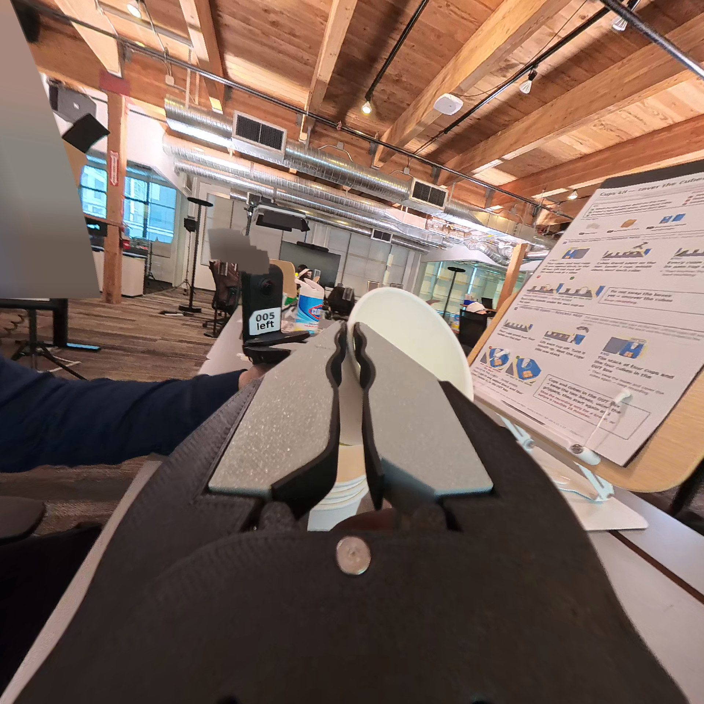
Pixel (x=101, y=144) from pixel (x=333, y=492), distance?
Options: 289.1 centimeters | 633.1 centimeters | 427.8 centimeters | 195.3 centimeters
633.1 centimeters
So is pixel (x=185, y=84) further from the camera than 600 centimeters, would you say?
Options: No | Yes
No
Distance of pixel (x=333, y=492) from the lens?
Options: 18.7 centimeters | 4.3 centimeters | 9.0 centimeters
18.7 centimeters
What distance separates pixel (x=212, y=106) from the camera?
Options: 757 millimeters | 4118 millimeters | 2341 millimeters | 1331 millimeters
4118 millimeters
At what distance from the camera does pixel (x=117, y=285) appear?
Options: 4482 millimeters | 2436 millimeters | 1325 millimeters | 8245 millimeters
4482 millimeters
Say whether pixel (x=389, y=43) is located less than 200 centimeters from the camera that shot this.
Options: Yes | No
No
